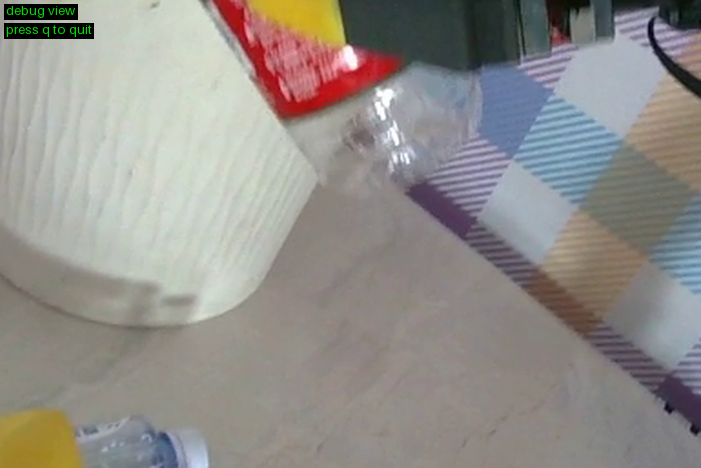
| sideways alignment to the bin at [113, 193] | left: 0.175 m |
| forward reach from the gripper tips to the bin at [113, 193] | 0.282 m |
